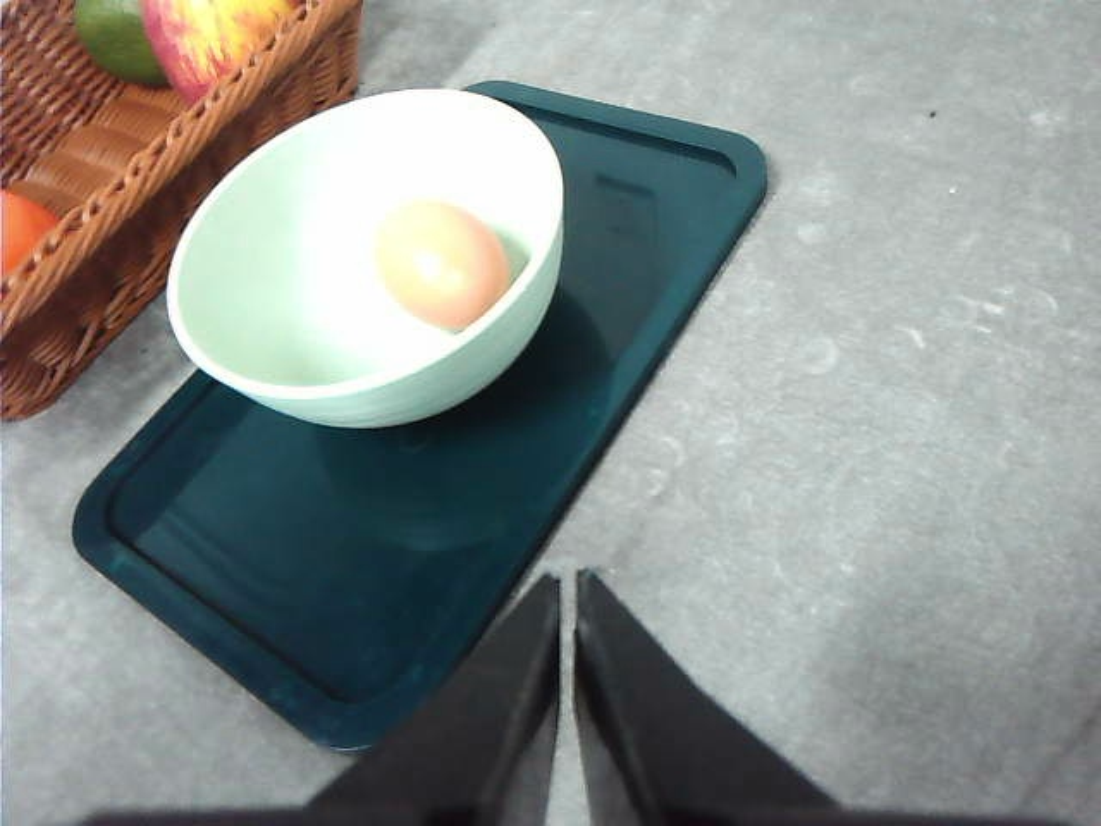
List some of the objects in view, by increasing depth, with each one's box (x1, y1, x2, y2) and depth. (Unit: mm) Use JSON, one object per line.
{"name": "dark green tray", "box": [74, 83, 766, 749], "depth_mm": 253}
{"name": "orange egg", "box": [375, 201, 509, 330], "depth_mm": 256}
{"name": "light green bowl", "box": [167, 89, 563, 427], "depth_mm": 279}
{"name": "brown wicker basket", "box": [0, 0, 363, 418], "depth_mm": 318}
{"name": "orange fruit", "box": [0, 189, 58, 274], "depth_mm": 325}
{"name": "red yellow apple", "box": [141, 0, 298, 103], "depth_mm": 334}

